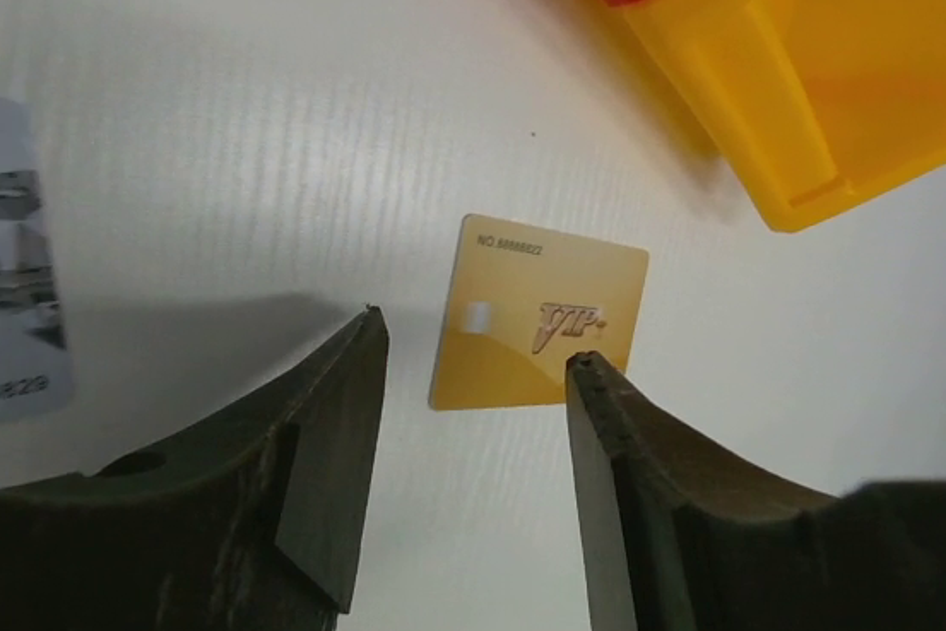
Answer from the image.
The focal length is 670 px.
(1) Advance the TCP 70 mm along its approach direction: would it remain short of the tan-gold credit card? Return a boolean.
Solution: false
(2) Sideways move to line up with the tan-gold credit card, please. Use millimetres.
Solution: right 16 mm
